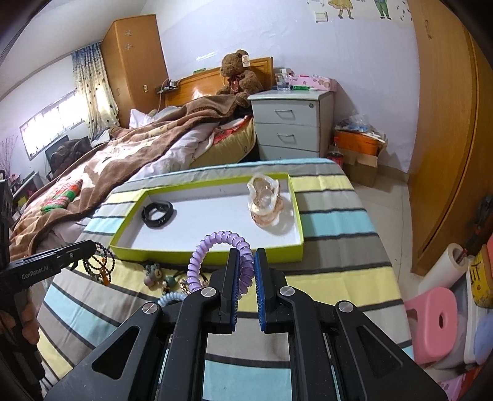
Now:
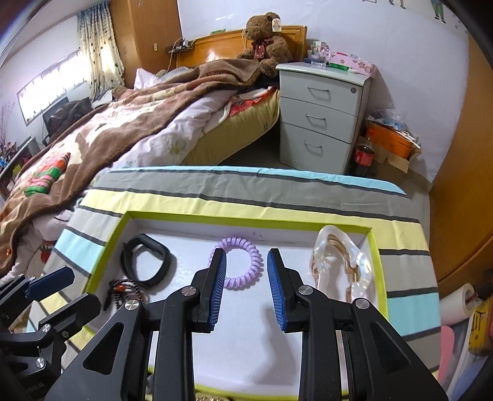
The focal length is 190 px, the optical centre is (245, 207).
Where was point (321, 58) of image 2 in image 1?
[285, 84]
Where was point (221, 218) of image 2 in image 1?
[201, 183]
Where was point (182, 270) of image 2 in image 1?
[180, 214]
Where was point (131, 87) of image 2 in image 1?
[126, 127]
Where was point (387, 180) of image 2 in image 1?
[362, 179]
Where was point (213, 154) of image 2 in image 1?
hidden
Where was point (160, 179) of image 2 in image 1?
[165, 179]
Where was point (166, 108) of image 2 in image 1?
[162, 141]
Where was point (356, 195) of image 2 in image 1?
[290, 167]
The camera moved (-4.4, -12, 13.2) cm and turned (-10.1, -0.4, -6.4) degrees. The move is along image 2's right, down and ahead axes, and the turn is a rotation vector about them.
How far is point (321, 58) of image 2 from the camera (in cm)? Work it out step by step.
In image 1: (285, 84)
Lens distortion: too large to triangulate
Estimated depth ≈ 68.7 cm
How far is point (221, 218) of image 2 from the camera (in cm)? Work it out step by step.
In image 1: (201, 183)
Lens distortion: small
With the camera's turn undone = (201, 183) rotated by (10.1, 0.4, 6.4) degrees = (206, 143)
Parallax in y = 143 - 218 = -75 px
Pixels from centre = 143 - 207 = -64 px
Depth = (focal length × move down - pixels from centre × move ahead) / parallax = (190 × (-12) - (-64) × 13.2) / (-75) = (-2280 - (-844.8)) / (-75) = -1435.2 / (-75) = 19.1 cm
